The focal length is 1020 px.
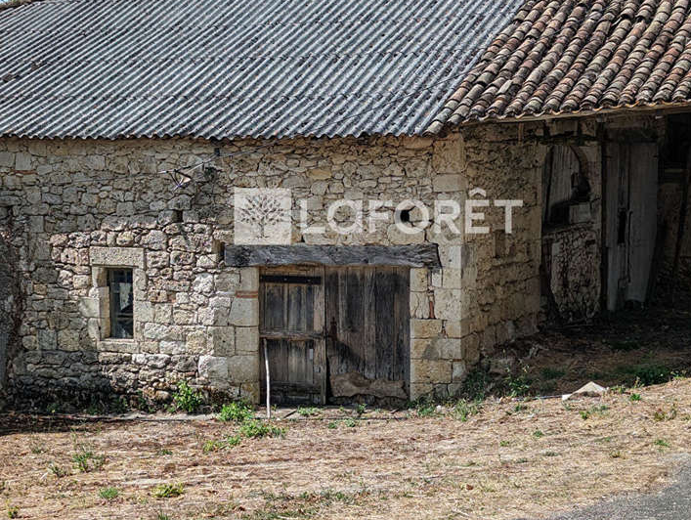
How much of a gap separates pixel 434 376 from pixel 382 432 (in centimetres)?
123

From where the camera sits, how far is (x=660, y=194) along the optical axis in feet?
50.3

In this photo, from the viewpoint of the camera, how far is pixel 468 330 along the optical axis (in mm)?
10795

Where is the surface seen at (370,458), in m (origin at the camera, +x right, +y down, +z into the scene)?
(0.21, 1.65, 8.58)

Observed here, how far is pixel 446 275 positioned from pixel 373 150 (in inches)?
59.9

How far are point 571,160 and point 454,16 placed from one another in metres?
2.54

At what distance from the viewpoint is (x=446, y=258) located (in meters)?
10.6

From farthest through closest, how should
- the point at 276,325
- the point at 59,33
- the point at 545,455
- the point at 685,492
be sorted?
the point at 59,33 > the point at 276,325 > the point at 545,455 > the point at 685,492

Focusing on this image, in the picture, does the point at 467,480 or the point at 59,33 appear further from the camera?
the point at 59,33

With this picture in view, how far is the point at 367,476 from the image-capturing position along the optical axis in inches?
310

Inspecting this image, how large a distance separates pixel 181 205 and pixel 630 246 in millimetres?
6733

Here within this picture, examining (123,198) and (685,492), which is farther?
(123,198)

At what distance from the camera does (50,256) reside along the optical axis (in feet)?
39.8

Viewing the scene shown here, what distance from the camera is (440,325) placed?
10700mm

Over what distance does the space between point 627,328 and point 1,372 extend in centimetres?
787

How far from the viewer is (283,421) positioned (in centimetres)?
1082

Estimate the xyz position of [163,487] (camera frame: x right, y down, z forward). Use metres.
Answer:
(-1.40, 1.74, 7.99)

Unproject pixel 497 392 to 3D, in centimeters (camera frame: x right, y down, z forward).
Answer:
(157, 136, 1055)

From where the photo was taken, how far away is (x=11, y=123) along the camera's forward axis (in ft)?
39.3

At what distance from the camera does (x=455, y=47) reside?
11543 mm

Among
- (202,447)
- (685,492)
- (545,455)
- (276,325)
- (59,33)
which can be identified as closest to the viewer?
(685,492)

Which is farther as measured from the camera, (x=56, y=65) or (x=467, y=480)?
(x=56, y=65)

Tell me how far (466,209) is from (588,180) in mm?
3694
